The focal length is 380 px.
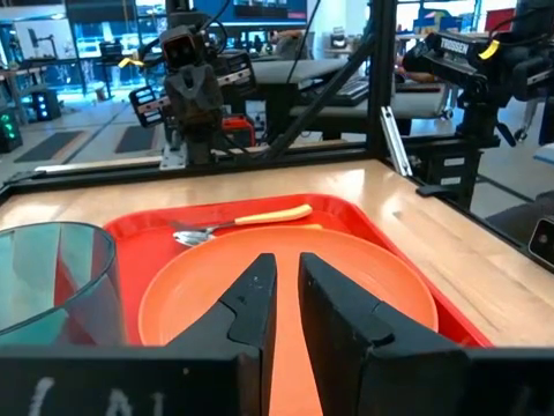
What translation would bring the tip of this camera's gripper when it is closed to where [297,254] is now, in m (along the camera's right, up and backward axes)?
(0.019, -0.033, -0.315)

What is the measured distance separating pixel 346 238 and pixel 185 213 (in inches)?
9.86

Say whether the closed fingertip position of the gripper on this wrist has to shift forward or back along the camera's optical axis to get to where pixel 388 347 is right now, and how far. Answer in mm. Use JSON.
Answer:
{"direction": "back", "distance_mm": 52}

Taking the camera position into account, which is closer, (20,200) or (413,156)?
(20,200)

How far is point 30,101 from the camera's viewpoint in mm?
5156

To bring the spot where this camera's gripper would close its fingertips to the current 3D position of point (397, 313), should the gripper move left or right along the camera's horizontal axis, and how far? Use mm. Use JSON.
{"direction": "right", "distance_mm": 19}

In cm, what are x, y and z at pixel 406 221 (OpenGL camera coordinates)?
(18.0, -1.9, -53.4)

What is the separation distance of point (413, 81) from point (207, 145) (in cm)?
69.5

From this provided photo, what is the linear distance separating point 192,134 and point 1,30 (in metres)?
5.613

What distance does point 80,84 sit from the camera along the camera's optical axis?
17.398 feet

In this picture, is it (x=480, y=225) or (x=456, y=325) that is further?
(x=480, y=225)

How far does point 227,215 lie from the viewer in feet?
1.807

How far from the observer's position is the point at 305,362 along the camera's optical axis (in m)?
0.291

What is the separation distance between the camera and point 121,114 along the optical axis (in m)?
5.493

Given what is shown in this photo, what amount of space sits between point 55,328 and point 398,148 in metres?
0.694

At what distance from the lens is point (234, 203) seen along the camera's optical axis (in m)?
0.558

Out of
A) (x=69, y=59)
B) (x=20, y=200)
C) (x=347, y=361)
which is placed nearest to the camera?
(x=347, y=361)

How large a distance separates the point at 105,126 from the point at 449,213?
5.198 m

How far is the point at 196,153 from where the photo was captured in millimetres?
732

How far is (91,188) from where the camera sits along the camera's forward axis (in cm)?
69.0

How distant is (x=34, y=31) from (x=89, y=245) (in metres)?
6.044

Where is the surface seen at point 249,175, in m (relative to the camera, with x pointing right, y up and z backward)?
(-0.055, 0.065, -0.735)

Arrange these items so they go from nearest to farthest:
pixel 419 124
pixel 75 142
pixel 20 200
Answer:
1. pixel 20 200
2. pixel 419 124
3. pixel 75 142

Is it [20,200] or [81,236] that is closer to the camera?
[81,236]

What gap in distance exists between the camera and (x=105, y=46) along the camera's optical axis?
16.520 ft

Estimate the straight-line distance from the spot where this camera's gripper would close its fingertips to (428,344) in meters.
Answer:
0.055

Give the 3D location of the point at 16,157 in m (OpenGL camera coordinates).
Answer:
(-2.776, 0.537, -3.781)
